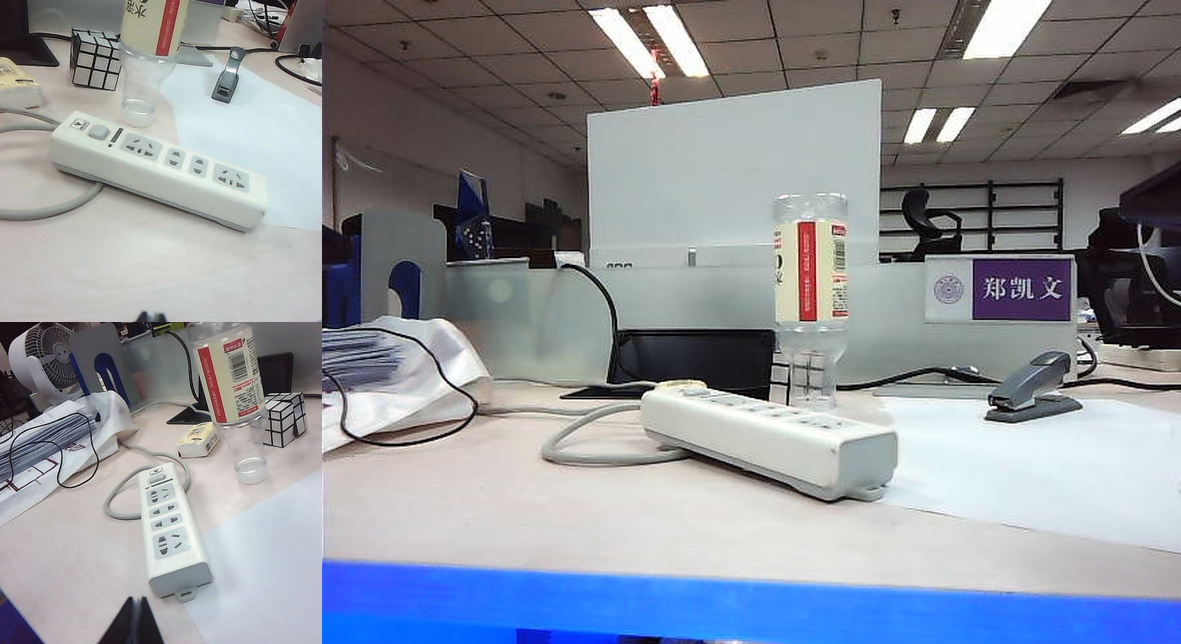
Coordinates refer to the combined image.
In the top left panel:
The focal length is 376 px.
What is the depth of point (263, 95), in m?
0.65
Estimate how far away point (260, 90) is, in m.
0.67
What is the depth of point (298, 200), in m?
0.41
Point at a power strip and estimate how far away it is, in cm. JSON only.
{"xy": [156, 166], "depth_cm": 32.3}
